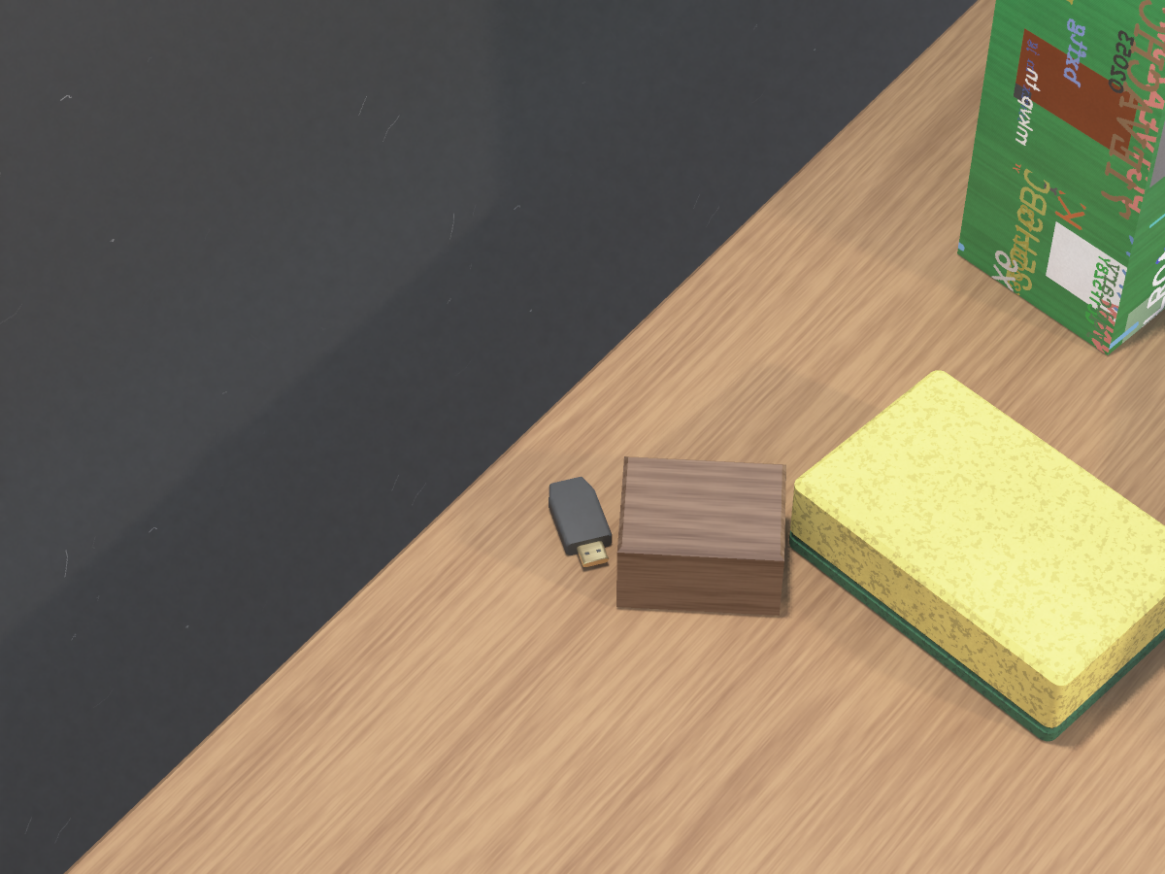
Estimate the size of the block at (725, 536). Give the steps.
Physical size: about 4.8 cm
Edges: (618, 531), (784, 540)
Size in pixels = sqrt((784 - 618)^2 + (540 - 531)^2) = 166 px
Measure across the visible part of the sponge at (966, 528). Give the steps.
Physical size: about 10.7 cm
Edges: (849, 438), (1139, 661)
Size in pixels = sqrt((1139 - 849)^2 + (661 - 438)^2) = 366 px
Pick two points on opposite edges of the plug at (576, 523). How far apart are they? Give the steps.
Physical size: about 1.5 cm
Edges: (557, 531), (603, 513)
Size in pixels = sqrt((603 - 557)^2 + (531 - 513)^2) = 49 px
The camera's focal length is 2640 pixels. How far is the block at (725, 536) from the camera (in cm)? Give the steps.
Depth = focal length * physical size / size in pixels = 2640 * 4.8 / 166 = 76.3 cm
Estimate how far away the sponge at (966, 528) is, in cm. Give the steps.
Depth = focal length * physical size / size in pixels = 2640 * 10.7 / 366 = 77.2 cm
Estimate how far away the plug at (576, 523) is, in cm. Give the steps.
Depth = focal length * physical size / size in pixels = 2640 * 1.5 / 49 = 80.8 cm
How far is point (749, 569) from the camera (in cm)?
77.2
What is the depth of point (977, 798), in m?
0.748
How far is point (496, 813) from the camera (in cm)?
74.5
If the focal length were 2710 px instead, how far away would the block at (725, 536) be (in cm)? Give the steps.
Depth = focal length * physical size / size in pixels = 2710 * 4.8 / 166 = 78.4 cm
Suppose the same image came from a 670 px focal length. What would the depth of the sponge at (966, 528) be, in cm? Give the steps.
Depth = focal length * physical size / size in pixels = 670 * 10.7 / 366 = 19.6 cm
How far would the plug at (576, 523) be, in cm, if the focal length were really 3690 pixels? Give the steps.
Depth = focal length * physical size / size in pixels = 3690 * 1.5 / 49 = 113.0 cm
